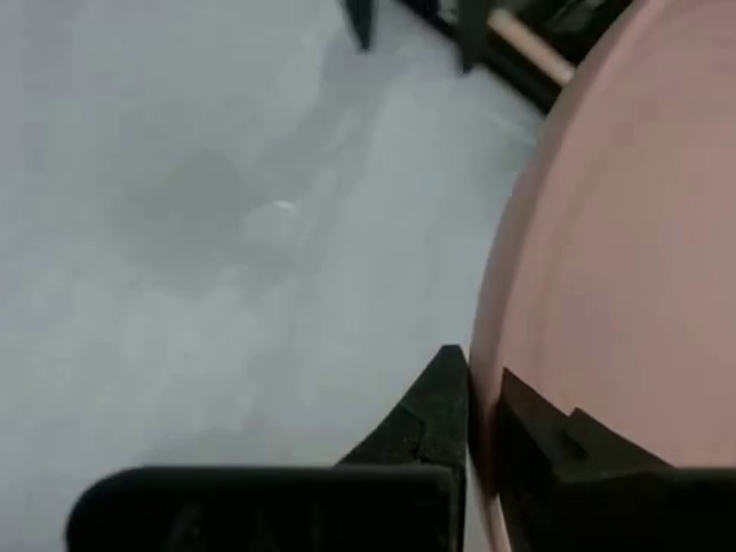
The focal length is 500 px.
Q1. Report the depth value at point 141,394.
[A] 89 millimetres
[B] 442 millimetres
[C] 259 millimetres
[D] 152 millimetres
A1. C

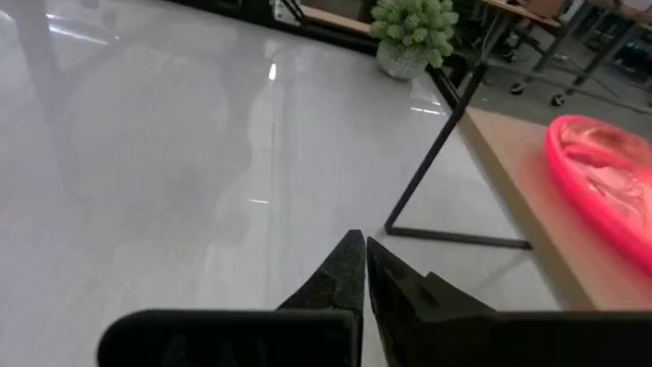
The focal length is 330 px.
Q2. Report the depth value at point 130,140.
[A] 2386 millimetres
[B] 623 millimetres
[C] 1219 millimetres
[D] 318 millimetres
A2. D

